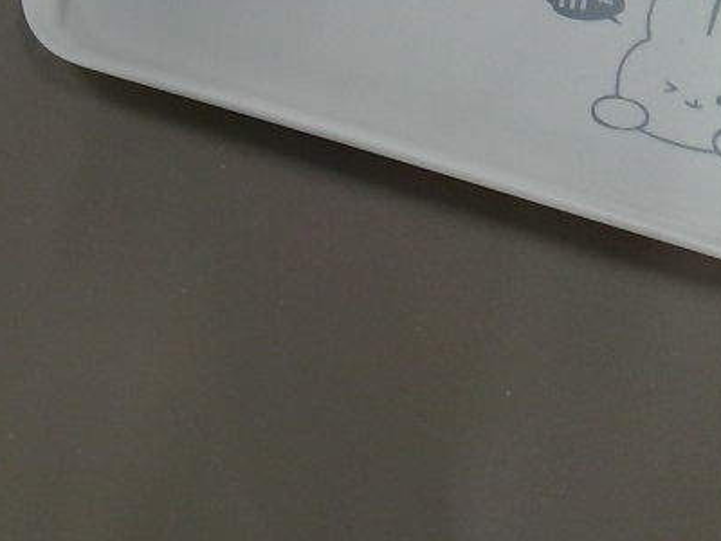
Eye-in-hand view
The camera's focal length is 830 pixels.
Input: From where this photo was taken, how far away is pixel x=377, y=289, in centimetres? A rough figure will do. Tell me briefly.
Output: Measured from the camera, pixel x=377, y=289 is 29cm away.
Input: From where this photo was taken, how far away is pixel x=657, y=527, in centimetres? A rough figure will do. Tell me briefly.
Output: Measured from the camera, pixel x=657, y=527 is 27cm away.
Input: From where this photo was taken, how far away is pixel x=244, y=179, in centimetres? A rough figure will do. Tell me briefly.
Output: Measured from the camera, pixel x=244, y=179 is 30cm away.
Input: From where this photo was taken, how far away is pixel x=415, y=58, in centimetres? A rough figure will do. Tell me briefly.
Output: Measured from the camera, pixel x=415, y=58 is 30cm away.
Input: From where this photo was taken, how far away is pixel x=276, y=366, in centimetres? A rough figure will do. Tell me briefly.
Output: Measured from the camera, pixel x=276, y=366 is 29cm away.
